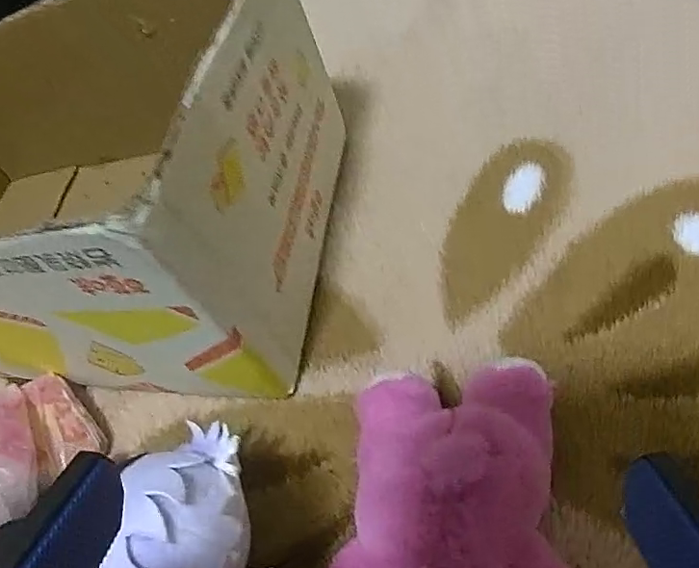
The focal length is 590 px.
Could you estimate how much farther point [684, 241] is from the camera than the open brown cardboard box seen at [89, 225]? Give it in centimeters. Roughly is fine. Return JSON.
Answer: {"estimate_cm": 7}
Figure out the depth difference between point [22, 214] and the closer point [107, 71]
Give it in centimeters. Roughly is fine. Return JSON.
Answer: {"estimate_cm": 6}
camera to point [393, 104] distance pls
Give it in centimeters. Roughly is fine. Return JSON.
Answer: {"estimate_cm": 30}
